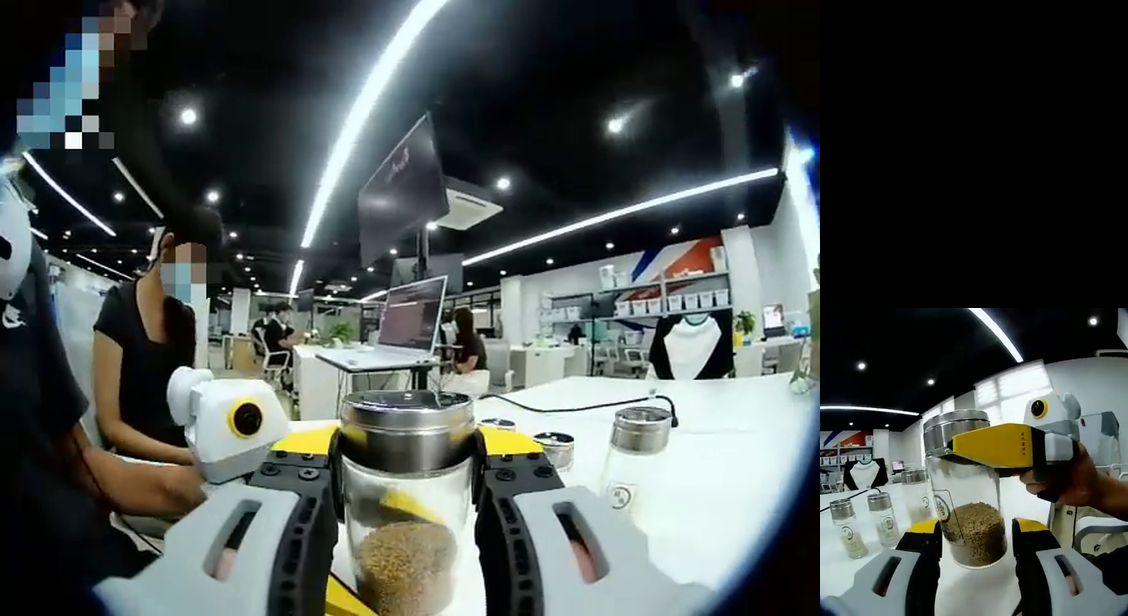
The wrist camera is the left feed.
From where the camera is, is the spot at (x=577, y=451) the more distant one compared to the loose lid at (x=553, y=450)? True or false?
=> True.
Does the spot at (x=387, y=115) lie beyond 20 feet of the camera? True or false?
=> False.
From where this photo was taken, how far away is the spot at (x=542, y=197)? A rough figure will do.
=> Roughly 11 feet.
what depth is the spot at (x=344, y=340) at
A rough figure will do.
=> Roughly 10 feet.
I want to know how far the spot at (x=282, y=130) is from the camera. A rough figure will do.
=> Roughly 7 feet.
